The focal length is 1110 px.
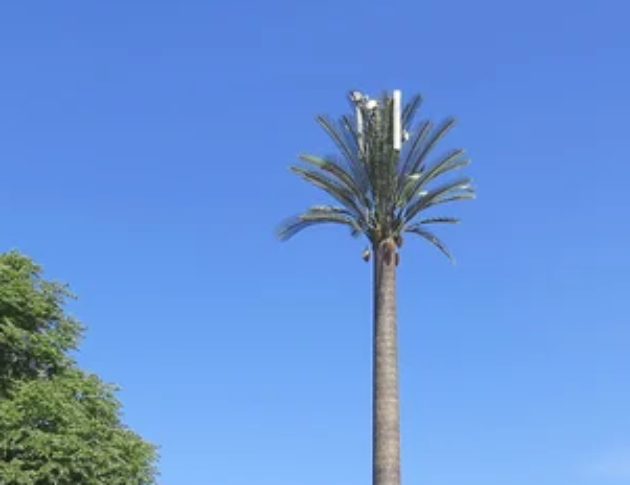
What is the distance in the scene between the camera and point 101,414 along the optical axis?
32374mm

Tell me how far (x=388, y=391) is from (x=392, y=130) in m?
9.41

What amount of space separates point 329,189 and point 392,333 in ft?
18.9

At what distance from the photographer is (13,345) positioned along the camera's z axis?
3132 centimetres

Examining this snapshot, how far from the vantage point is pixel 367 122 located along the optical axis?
39899 millimetres

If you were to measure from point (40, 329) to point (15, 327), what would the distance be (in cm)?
166

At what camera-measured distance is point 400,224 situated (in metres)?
38.9

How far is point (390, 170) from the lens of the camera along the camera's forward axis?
39166 mm

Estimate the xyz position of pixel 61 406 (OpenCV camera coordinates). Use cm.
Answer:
(-665, 432, 2909)

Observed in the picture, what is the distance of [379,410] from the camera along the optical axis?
36242mm

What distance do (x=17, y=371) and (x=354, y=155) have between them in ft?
47.1

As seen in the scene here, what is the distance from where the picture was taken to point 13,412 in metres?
28.1

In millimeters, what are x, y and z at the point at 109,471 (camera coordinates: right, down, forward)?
(-5540, 6188, 29717)

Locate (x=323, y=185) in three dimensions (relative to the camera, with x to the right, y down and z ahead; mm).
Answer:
(307, -2021, 39554)

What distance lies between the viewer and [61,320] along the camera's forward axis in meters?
34.1

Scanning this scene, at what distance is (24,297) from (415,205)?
46.5 ft

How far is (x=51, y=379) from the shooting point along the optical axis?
32.3 m
